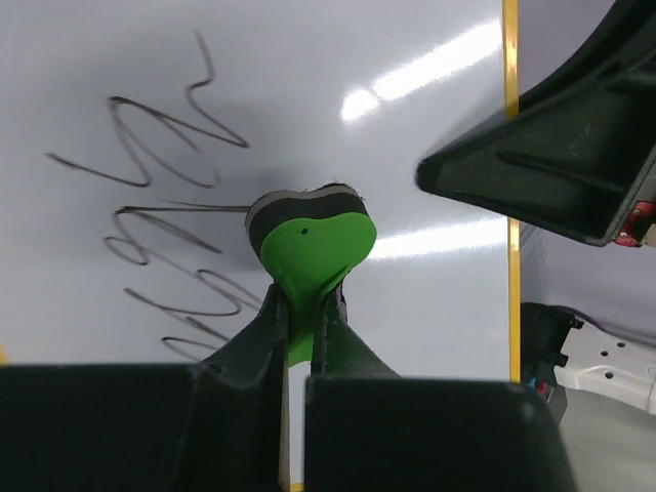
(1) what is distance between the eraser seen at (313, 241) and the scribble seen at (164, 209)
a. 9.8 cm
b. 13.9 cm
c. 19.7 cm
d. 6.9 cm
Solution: a
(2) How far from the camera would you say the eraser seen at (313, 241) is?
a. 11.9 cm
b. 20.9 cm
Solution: a
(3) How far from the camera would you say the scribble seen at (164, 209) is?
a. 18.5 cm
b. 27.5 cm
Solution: a
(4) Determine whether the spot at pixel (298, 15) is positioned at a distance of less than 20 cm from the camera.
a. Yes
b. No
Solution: a
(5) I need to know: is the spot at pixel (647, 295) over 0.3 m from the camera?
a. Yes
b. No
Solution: a
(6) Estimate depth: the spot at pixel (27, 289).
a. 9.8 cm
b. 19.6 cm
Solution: b
